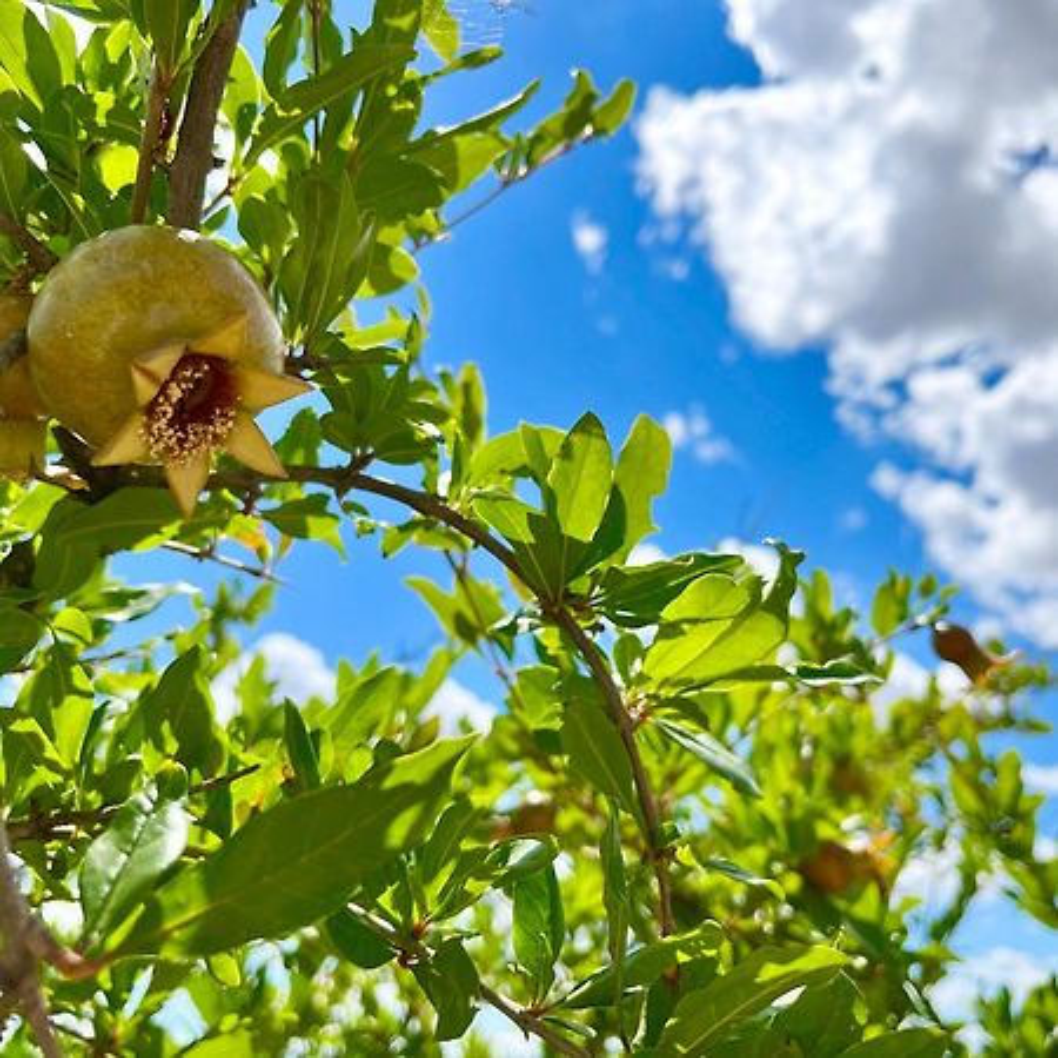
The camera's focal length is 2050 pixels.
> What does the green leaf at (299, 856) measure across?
22mm
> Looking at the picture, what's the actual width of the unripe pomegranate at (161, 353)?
72mm
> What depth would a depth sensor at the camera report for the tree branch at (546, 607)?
567mm
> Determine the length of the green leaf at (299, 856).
75mm
